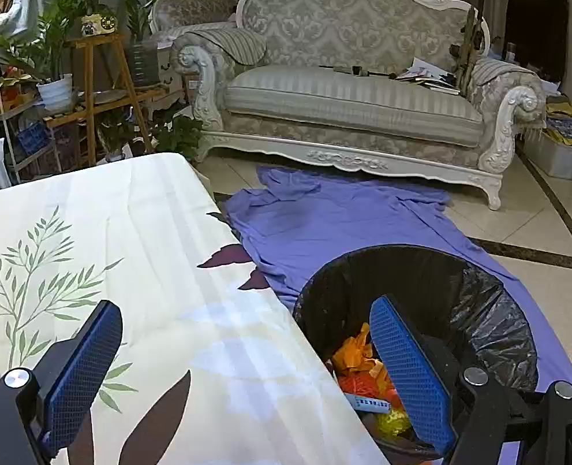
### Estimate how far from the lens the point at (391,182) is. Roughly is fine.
~68 inches

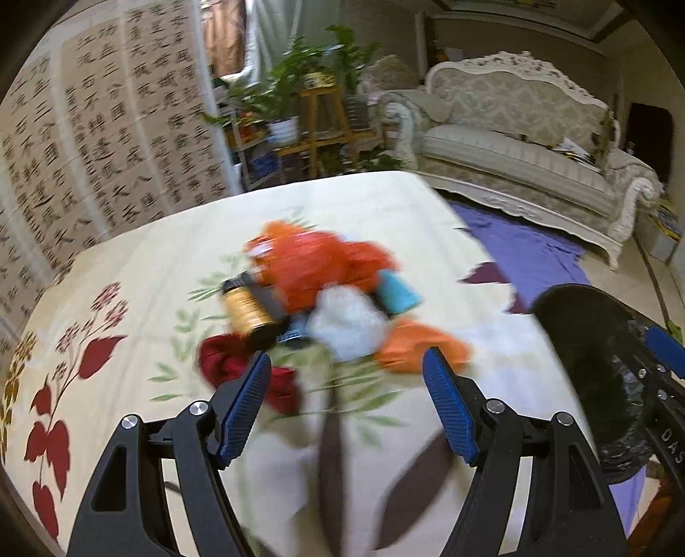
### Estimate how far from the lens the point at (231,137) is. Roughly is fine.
~44 inches

